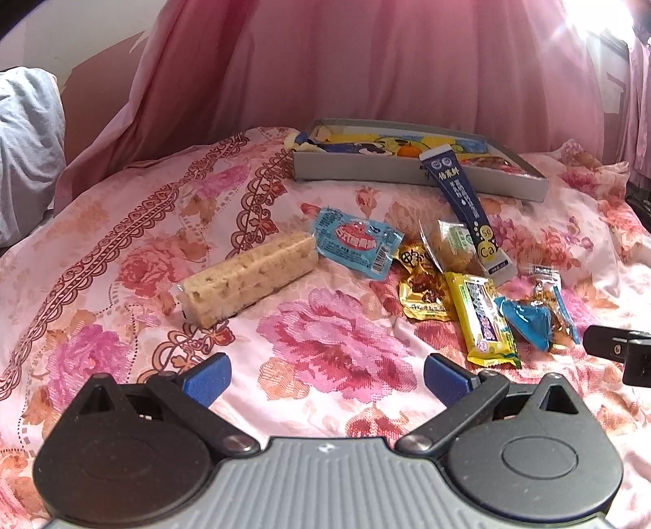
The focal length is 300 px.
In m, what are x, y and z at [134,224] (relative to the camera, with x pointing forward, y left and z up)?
(0.319, 0.244, 0.073)

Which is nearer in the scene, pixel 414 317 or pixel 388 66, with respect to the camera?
pixel 414 317

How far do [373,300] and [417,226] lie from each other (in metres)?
0.110

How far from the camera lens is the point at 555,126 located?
0.424 m

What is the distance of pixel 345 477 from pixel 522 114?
797mm

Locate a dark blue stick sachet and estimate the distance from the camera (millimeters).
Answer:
(468, 212), 301 millimeters

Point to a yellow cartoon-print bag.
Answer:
(407, 145)

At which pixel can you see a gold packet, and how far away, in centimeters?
[423, 291], 27.6 centimeters

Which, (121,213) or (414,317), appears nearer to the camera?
(414,317)

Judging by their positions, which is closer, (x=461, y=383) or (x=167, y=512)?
(x=167, y=512)

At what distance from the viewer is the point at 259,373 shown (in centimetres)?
19.1

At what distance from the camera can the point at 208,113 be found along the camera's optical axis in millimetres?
575

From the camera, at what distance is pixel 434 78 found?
528 millimetres

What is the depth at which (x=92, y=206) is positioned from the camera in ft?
1.088

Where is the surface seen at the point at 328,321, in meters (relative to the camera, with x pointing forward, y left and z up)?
(0.242, -0.001, -0.032)

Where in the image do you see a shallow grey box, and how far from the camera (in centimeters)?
(366, 169), 34.1 centimeters

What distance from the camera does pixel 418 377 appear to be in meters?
0.191

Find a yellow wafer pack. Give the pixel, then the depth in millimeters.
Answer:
(484,320), 236 millimeters

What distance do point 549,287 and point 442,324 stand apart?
146 mm

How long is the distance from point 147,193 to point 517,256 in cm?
51.8

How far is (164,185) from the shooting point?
0.411m

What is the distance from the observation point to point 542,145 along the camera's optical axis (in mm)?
486

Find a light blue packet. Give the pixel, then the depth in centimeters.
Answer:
(358, 243), 29.7 centimeters
